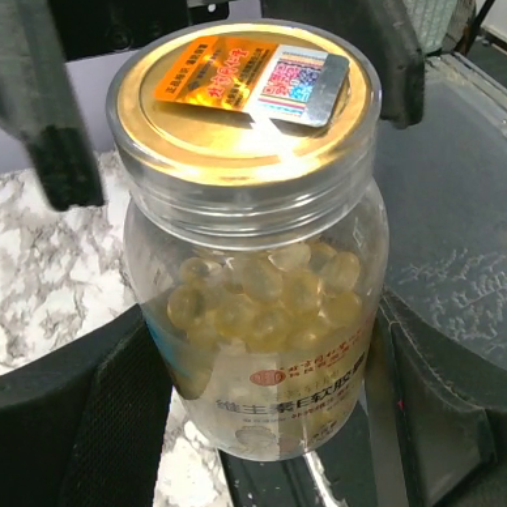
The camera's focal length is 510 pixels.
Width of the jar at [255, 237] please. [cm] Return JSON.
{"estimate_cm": 4.8}
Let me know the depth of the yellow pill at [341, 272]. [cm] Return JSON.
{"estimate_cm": 8.6}
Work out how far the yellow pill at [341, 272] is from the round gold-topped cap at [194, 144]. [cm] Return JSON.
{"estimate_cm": 3.4}
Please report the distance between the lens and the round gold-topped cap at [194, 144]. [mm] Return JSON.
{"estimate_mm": 67}
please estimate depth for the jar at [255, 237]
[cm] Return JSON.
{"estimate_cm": 7.2}
